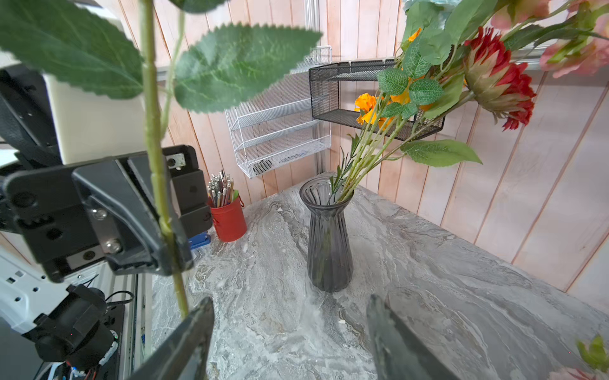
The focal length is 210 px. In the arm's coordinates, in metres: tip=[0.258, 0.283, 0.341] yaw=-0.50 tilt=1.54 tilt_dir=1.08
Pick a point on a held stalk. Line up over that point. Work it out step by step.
Held stalk: pixel (155, 164)
Where the gripper would land: below the picture
Offset right in the picture ≈ -0.050 m
Offset up in the picture ≈ 0.021 m
Picture right, in the arm's axes = (cos(yaw), sin(yaw)) = (cos(-0.50), sin(-0.50)) = (0.878, -0.479)
Picture up, in the arm's axes = (-sin(yaw), cos(yaw)) = (0.479, 0.878)
Move = offset right · picture right + offset up · picture up = -0.050 · (0.878, -0.479) + 0.021 · (0.479, 0.878) = (-0.034, 0.042) m
New position = tip + move = (0.258, 0.283) + (-0.034, 0.042) = (0.224, 0.325) m
Length of the move = √((-0.034)² + 0.042²) = 0.054 m
Lined up to begin with (within 0.02 m)? 0.054 ≥ 0.02, so no
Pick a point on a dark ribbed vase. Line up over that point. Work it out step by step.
Dark ribbed vase: pixel (327, 236)
Where the gripper would land: below the picture
Offset right in the picture ≈ 0.039 m
Offset up in the picture ≈ 0.252 m
Picture right, in the arm's axes = (cos(yaw), sin(yaw)) = (cos(-0.50), sin(-0.50)) = (0.878, -0.479)
Picture up, in the arm's axes = (-sin(yaw), cos(yaw)) = (0.479, 0.878)
Move = offset right · picture right + offset up · picture up = 0.039 · (0.878, -0.479) + 0.252 · (0.479, 0.878) = (0.155, 0.203) m
New position = tip + move = (0.258, 0.283) + (0.155, 0.203) = (0.413, 0.486) m
Length of the move = √(0.155² + 0.203²) = 0.255 m
Lined up to begin with (within 0.02 m)? 0.255 ≥ 0.02, so no
